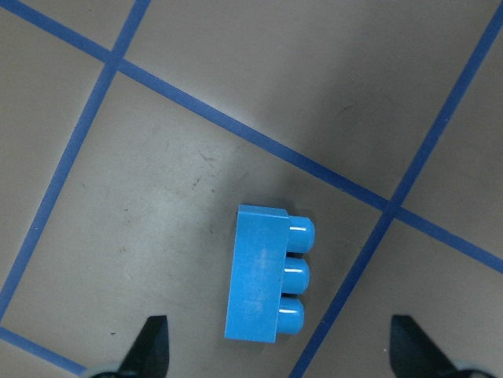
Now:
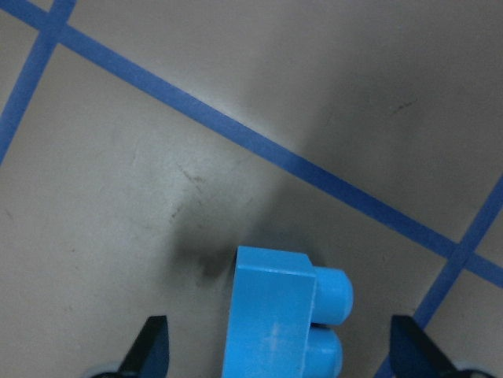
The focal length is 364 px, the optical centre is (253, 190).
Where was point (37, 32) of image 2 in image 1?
[103, 64]
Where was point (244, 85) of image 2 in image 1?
[241, 96]
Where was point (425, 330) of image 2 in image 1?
[370, 262]
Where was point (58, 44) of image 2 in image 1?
[117, 71]
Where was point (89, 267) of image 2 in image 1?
[137, 221]
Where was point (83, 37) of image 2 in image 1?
[134, 66]
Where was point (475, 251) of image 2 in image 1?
[402, 206]
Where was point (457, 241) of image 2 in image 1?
[389, 199]
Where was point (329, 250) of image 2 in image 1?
[301, 207]
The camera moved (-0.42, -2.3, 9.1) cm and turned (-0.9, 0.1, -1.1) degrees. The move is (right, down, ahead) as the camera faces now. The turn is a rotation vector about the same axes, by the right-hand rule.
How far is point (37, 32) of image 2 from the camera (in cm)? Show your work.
In image 1: (103, 64)
Lens distortion: small
Corrected for the turn = (103, 64) rotated by (0.9, -0.1, 1.1) degrees = (104, 55)
Disparity in x = 104 − 37 = 67 px
Pixels from centre = 104 − 253 = -149 px
Depth = (focal length × move right − pixels from centre × move ahead) ÷ disparity = (364 × (-0.42) − (-149) × 9.1) ÷ 67 = (-152.88 − (-1355.9)) ÷ 67 = 1203.02 ÷ 67 = 18.0 cm
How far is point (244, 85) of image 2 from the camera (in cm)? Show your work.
In image 1: (241, 96)
Lens distortion: small
Corrected for the turn = (241, 96) rotated by (0.9, -0.1, 1.1) degrees = (242, 90)
Disparity in y = 90 − 85 = 5 px, too small to triangulate
Estimated depth ≈ 18.2 cm
